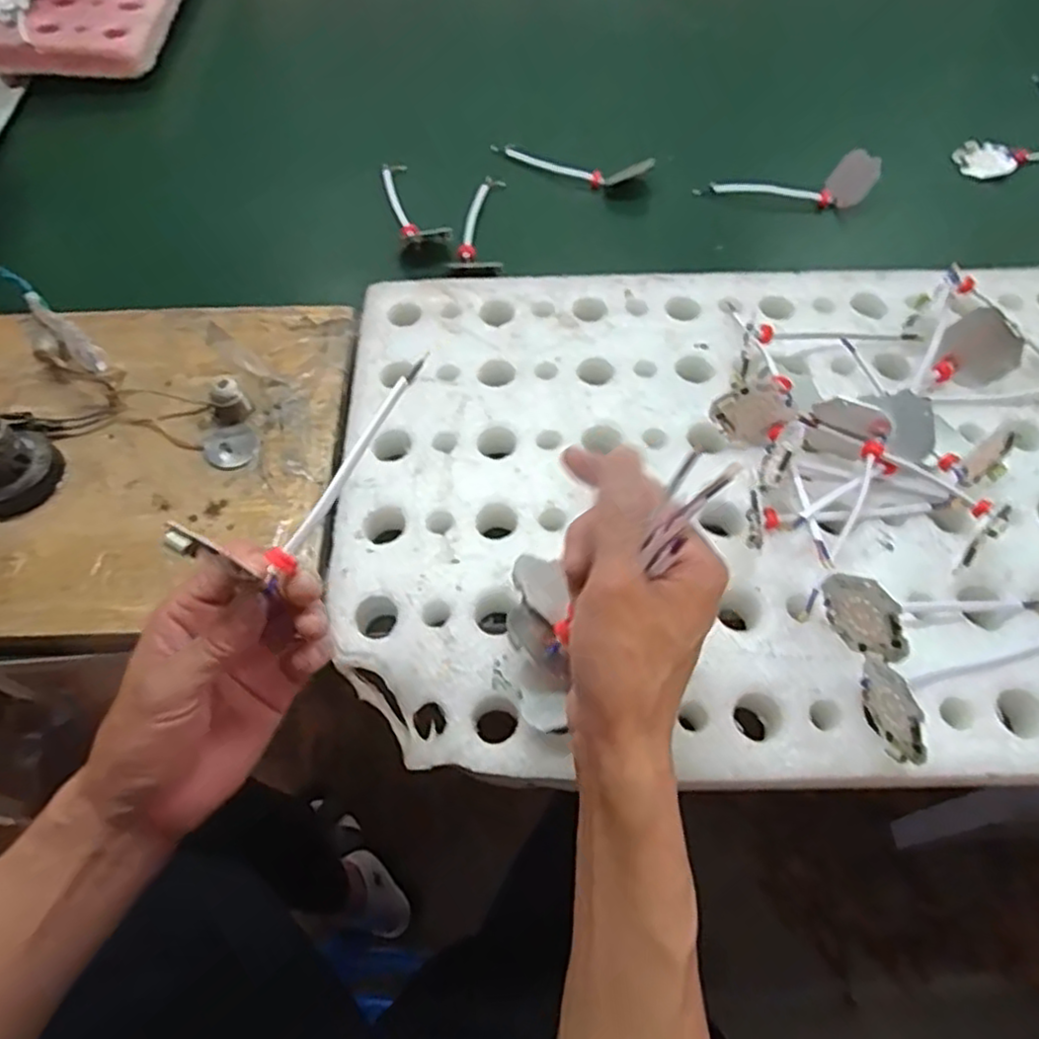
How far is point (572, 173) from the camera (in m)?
0.663
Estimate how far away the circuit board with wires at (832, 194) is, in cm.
64.3
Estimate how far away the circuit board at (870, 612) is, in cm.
36.7
